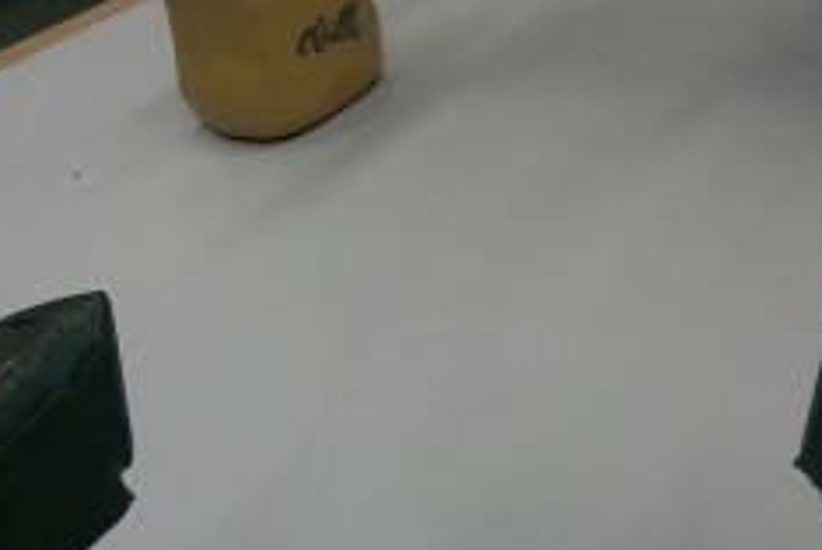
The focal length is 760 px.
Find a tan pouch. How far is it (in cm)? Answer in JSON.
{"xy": [271, 33], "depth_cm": 26.8}
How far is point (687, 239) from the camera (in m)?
0.220
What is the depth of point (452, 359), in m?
0.198
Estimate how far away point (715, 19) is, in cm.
32.7
